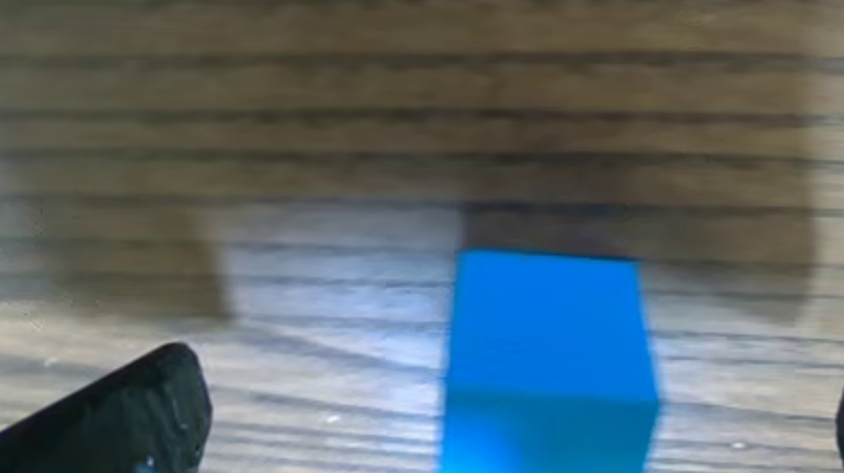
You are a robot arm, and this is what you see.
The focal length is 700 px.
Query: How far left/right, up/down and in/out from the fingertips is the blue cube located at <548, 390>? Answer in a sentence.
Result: Expressed in the hand's own frame, the displacement to the blue cube located at <548, 390> is 0.3 cm to the right, 1.3 cm up and 1.3 cm back.
